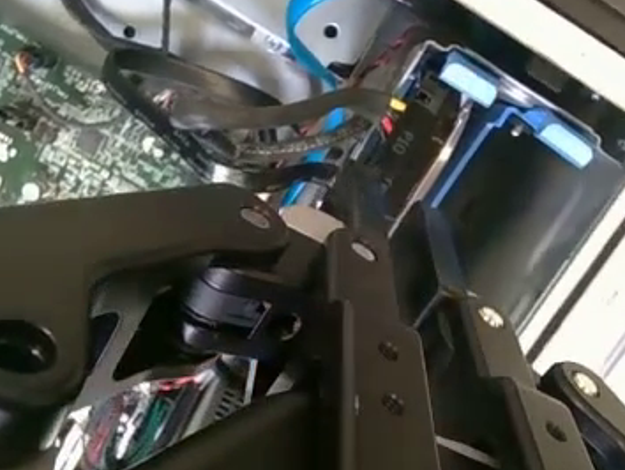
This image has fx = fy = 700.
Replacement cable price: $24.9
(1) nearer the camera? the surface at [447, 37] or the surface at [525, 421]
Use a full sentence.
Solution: Depth-wise, of the surface at [447, 37] and the surface at [525, 421], the nearer is the surface at [525, 421].
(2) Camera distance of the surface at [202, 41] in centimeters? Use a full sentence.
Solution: The surface at [202, 41] lies at roughly 34.4 centimetres from the camera.
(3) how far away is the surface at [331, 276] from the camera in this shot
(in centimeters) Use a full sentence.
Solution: The z-distance from the camera to the surface at [331, 276] is 11.1 centimetres.
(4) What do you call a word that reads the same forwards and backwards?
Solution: A word that reads the same in both directions is called a palindrome.
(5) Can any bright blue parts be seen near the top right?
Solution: Yes, light blue tabs.
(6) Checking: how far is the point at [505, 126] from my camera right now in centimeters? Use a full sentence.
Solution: The point at [505, 126] sits 23.2 centimetres from the camera.
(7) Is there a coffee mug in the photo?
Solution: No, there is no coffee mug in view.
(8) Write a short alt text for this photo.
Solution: A black robotic gripper reaches into an open computer case with cables and a circuit board.
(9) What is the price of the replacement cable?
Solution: The replacement cable costs $24.9.
